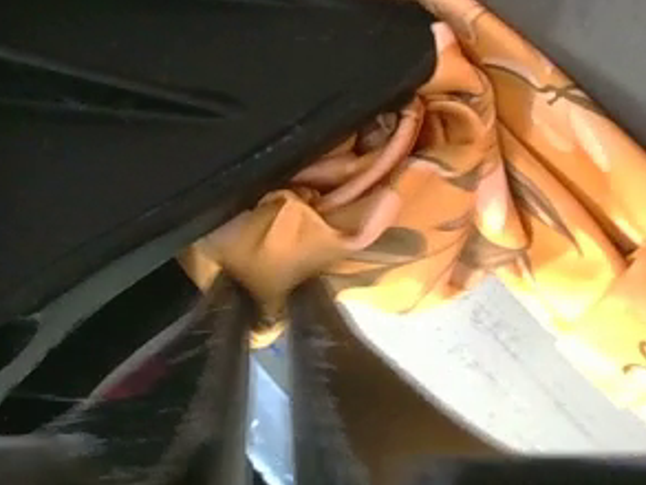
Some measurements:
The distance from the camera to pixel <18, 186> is 11.4 cm.
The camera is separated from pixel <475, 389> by 24.7 cm.
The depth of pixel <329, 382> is 9.4 cm.
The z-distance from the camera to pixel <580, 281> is 14.1 cm.
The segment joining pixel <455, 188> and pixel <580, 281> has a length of 2.6 cm.
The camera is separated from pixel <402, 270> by 13.8 cm.
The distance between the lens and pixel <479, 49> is 13.2 cm.
